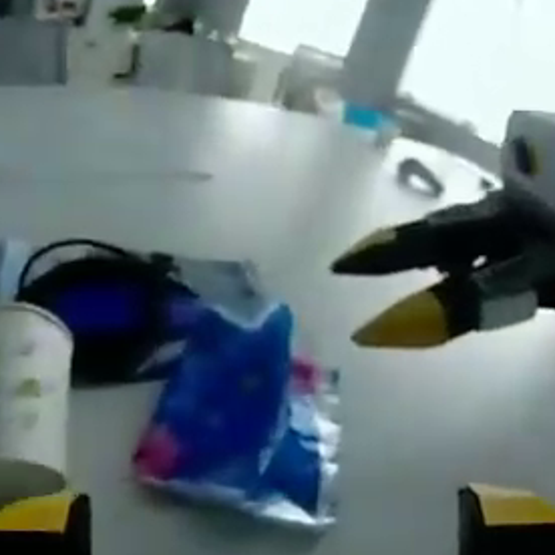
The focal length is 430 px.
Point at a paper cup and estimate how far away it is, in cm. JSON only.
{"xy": [13, 383], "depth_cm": 15.9}
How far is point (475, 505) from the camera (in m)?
0.099
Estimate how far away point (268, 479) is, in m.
0.209
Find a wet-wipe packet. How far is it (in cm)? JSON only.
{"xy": [242, 435], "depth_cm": 21.9}
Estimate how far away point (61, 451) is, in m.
0.165
